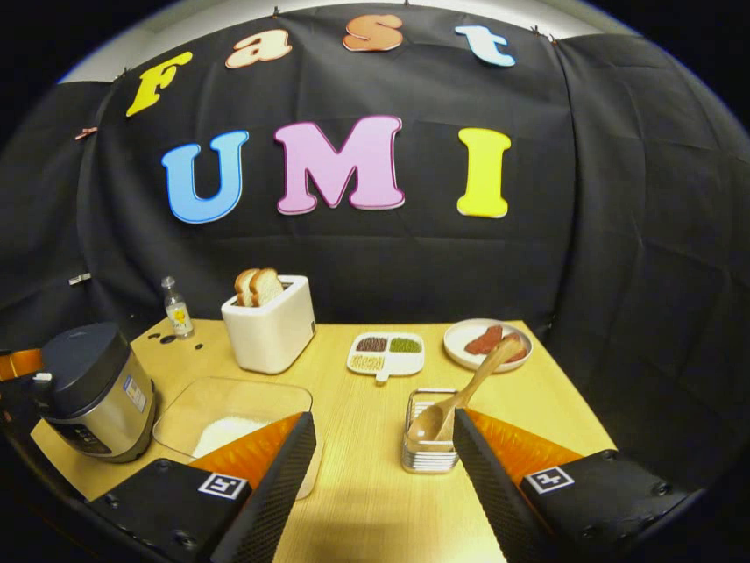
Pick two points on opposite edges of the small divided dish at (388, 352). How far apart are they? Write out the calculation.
True size ≈ 16.4 cm
Opposite edges: (347, 357), (424, 357)
Apparent size = 424 − 347 = 77 px
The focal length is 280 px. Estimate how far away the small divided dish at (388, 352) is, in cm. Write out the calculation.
Depth = focal length × true size ÷ apparent size = 280 × 16.4 ÷ 77 = 59.6 cm
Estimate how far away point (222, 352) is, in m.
0.61
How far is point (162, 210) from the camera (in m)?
0.67
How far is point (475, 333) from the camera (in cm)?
66.4
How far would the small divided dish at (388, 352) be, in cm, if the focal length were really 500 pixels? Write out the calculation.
Depth = focal length × true size ÷ apparent size = 500 × 16.4 ÷ 77 = 106.5 cm
